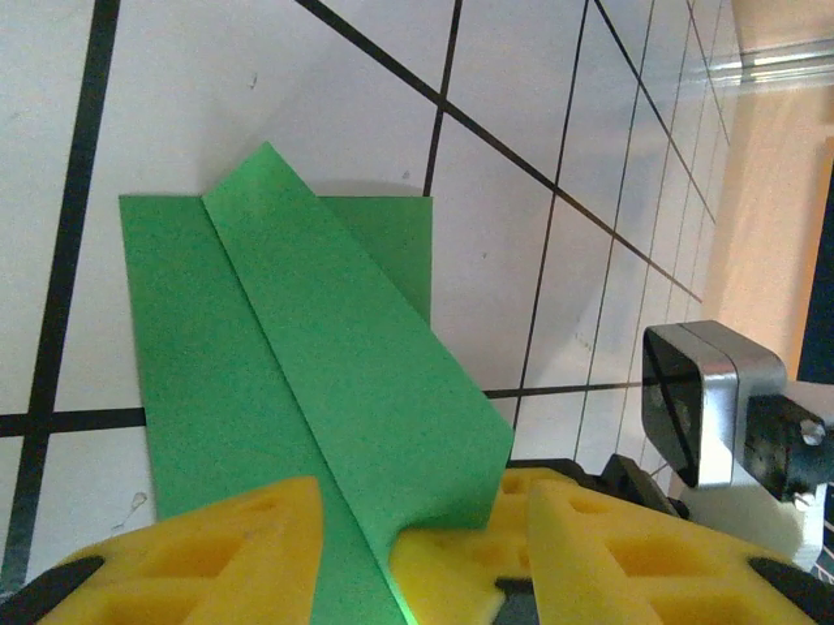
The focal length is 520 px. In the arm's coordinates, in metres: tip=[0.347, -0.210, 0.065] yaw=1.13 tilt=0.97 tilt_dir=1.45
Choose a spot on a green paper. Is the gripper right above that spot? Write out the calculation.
Green paper: pixel (230, 432)
Going straight down, the gripper lands at: (251, 434)
Gap right in the image ≈ -0.004 m
Gap up in the image ≈ 0.001 m
Image right, in the arm's axes = (cos(yaw), sin(yaw)) = (cos(1.13), sin(1.13)) = (0.427, 0.904)
Image up, in the arm's axes = (-sin(yaw), cos(yaw)) = (-0.904, 0.427)
Move = gap right * image right + gap up * image up = -0.004 * (0.427, 0.904) + 0.001 * (-0.904, 0.427) = (-0.003, -0.003) m
Goal = tip + move = (0.347, -0.210) + (-0.003, -0.003) = (0.344, -0.213) m
Distance to move = sqrt((-0.003)^2 + (-0.003)^2) = 0.004 m
Lined up (within 0.02 m)? 0.004 < 0.02, so yes
